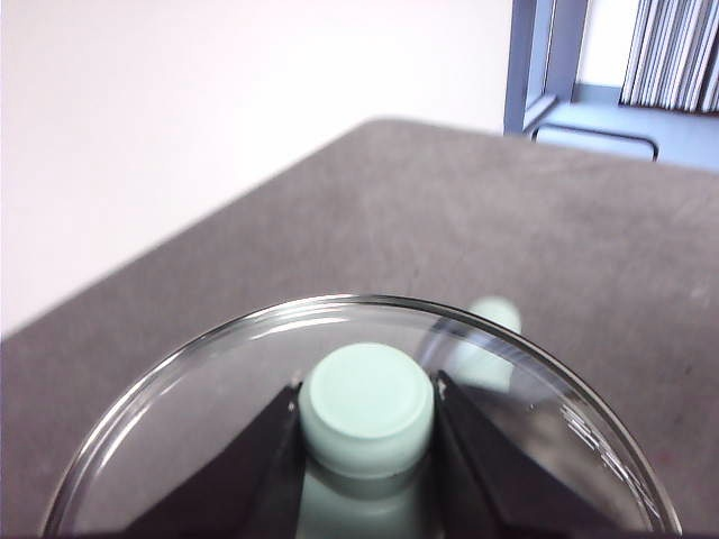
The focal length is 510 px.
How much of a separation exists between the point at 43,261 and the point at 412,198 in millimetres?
411

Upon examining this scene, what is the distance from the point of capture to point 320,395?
4.13 inches

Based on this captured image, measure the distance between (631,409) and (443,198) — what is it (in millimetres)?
350

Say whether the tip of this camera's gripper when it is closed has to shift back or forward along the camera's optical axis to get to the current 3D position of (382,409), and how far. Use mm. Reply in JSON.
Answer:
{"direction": "back", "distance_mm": 20}

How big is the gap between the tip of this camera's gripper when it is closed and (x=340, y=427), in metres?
0.03

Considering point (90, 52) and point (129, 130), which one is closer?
point (90, 52)

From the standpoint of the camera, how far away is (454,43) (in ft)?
3.50

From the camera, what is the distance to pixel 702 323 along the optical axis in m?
0.43

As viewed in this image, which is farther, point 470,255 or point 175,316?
point 470,255

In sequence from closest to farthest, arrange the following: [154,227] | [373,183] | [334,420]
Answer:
[334,420] < [154,227] < [373,183]

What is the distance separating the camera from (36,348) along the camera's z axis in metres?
0.47

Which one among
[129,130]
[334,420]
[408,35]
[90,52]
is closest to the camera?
[334,420]

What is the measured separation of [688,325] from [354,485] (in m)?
0.43

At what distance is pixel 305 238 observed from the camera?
1.931 ft

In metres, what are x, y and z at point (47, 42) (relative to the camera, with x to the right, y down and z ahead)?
(-0.276, -0.197, 0.441)

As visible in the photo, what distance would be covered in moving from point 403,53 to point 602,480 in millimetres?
893

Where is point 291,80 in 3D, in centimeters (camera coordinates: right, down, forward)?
(-10.5, -26.1, 70.3)

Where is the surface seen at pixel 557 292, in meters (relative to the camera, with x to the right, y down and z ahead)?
(0.178, 0.021, 0.481)

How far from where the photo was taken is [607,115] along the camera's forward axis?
3057mm

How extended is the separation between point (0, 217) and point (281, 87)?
0.38 metres

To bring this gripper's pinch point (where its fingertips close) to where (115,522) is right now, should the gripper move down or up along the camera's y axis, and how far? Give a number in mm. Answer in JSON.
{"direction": "down", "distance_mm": 37}

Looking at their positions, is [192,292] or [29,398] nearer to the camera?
[29,398]

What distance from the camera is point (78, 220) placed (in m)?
0.51

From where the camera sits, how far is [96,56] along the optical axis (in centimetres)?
48.1

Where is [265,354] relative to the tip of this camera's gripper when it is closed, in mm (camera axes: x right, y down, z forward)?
(-35, -1, 48)

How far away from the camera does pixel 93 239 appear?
530 mm
